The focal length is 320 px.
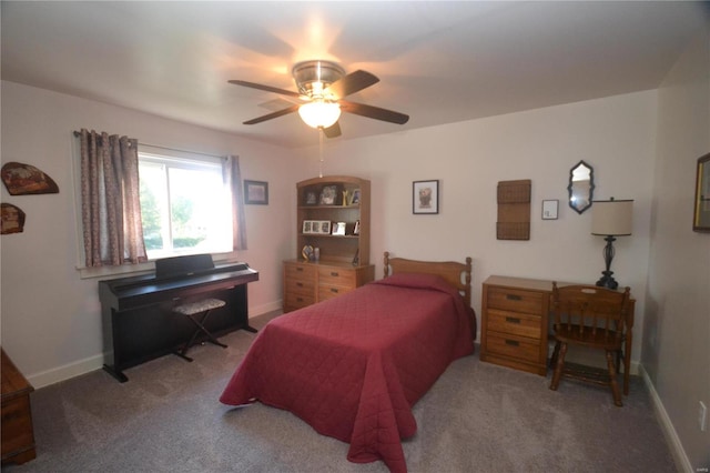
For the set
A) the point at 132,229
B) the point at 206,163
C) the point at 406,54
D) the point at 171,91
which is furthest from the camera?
the point at 206,163

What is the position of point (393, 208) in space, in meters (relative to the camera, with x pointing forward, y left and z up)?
(3.92, -0.47, 0.35)

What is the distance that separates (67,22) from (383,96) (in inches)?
77.1

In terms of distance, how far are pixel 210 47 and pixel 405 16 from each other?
1131 mm

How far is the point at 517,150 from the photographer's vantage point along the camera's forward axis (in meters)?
3.11

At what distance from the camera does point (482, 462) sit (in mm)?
1761

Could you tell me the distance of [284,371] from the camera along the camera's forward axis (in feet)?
7.12

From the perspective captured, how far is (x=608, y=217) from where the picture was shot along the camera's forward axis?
8.04 ft

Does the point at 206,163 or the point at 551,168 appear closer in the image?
the point at 551,168

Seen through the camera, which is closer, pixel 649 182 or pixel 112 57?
pixel 112 57

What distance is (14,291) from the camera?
243 centimetres

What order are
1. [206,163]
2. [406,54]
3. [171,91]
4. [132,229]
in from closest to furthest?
[406,54] < [171,91] < [132,229] < [206,163]

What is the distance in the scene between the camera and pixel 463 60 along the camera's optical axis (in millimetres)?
2020

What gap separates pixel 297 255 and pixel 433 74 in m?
3.02

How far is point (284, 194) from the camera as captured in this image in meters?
4.68

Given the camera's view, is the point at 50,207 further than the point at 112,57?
Yes

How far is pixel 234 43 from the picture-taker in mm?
1819

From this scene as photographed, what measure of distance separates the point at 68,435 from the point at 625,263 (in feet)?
14.0

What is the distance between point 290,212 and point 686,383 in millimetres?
4303

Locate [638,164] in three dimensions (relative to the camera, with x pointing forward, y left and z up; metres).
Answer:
(2.63, -2.35, 0.59)

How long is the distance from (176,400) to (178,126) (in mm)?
2650

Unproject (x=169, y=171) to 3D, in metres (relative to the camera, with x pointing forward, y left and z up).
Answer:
(3.44, 2.01, 0.70)

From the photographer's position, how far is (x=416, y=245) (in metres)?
3.76
